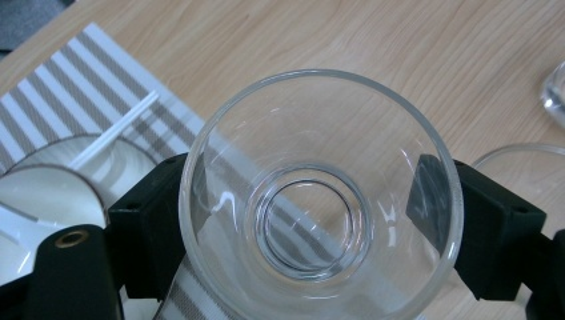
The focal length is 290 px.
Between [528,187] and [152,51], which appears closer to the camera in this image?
[528,187]

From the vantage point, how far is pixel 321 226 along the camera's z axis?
0.21 meters

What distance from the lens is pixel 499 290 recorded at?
71mm

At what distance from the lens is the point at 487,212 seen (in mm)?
71

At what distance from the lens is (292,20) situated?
0.937 ft

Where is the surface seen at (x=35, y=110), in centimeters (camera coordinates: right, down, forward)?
(-25.7, -5.2, 29.8)

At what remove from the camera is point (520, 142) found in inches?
8.51

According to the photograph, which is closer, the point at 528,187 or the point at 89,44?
the point at 528,187

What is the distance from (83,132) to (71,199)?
0.11 meters

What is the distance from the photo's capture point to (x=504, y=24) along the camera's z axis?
0.25 metres

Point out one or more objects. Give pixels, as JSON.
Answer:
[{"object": "clear glass tumbler", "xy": [320, 200]}]

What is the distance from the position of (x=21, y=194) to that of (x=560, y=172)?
36.9 cm

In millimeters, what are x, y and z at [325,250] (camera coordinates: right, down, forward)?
(31, 65, 210)

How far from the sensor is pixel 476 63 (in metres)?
0.24

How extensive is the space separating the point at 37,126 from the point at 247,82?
21.9 centimetres

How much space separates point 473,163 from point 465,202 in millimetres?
168

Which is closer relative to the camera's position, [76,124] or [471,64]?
[471,64]

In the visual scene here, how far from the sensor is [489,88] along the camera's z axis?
233 mm
